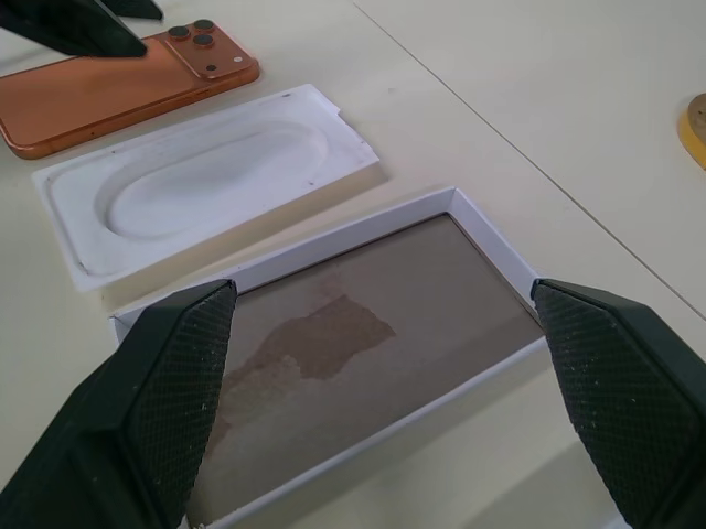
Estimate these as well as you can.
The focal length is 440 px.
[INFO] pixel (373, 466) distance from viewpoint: 0.171 meters
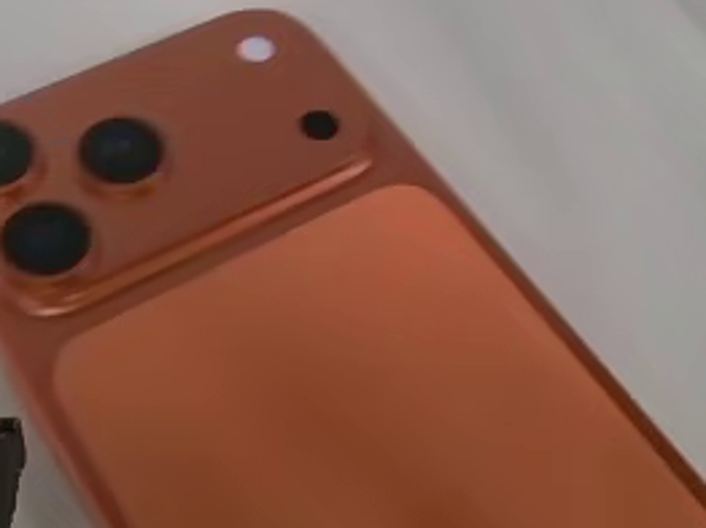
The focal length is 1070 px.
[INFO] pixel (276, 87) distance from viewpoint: 0.188 meters
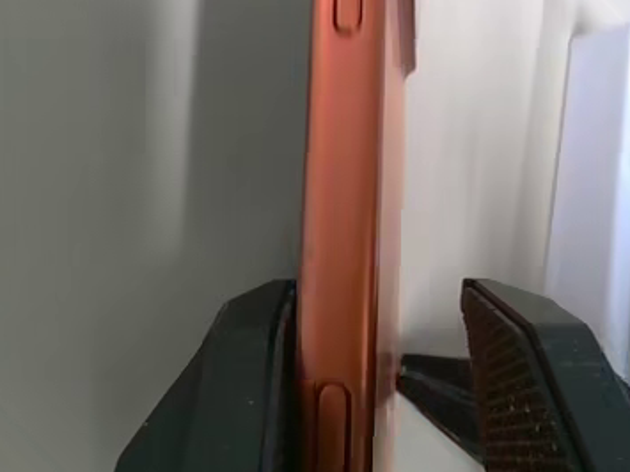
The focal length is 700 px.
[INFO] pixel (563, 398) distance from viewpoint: 0.067 meters
